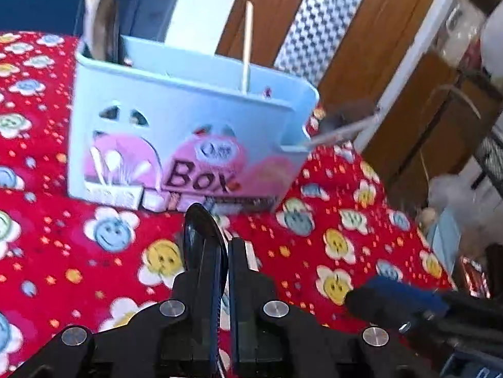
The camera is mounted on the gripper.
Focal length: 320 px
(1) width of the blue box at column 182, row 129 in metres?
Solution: around 0.12 m
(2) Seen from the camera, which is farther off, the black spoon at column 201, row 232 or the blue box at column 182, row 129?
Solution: the blue box
